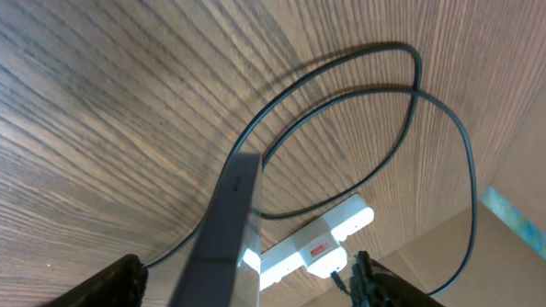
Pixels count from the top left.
**whats the distance to the white adapter from the gripper fingers
(Unit: inches)**
10.9

